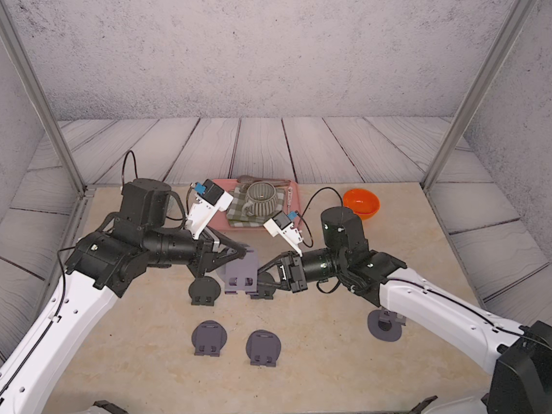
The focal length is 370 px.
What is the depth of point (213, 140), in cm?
114.0
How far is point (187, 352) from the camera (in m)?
0.877
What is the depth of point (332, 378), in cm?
84.0
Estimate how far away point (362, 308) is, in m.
0.946
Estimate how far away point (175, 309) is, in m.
0.952
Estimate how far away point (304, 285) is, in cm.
64.0
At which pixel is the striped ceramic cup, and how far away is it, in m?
(262, 203), 1.081 m
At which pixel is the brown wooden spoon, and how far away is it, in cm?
(246, 179), 124.0 cm
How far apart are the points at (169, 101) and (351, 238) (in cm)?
67.1
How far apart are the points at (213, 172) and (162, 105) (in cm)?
28.2
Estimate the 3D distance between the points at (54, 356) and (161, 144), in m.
0.832
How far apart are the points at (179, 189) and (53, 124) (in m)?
0.422
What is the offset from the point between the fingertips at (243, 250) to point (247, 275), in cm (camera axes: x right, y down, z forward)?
0.8, 4.5, 0.3
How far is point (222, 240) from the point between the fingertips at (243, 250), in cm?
6.0
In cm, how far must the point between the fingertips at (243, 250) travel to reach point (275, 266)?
7.9
